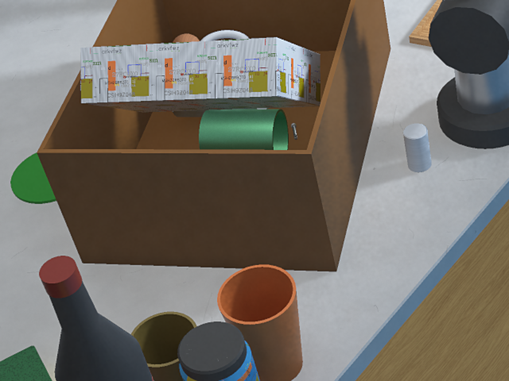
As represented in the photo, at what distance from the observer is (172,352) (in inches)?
46.85

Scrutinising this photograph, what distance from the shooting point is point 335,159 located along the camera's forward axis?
1.297 meters

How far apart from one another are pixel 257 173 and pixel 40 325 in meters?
0.308

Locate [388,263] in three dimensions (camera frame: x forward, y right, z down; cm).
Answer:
(130.5, 14.4, 7.8)

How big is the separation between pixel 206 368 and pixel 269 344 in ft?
0.386

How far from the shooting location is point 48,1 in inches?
72.70

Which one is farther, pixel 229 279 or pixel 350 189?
pixel 350 189

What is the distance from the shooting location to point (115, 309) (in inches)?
52.48

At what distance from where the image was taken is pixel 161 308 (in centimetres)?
132.1

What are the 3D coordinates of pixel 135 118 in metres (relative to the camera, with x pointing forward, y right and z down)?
(1.529, -0.149, -0.090)

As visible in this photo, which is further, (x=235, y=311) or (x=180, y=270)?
(x=180, y=270)

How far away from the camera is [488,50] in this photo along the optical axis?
131.7 cm

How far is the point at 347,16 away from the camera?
1363mm

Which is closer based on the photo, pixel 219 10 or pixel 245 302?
pixel 245 302

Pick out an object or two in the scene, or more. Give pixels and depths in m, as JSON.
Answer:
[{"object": "cup", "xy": [260, 303], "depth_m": 1.214}, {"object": "box", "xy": [201, 75], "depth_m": 1.254}]

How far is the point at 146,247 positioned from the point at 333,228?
0.214m

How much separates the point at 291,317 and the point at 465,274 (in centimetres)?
99.7

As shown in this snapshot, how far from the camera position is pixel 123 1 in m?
1.488
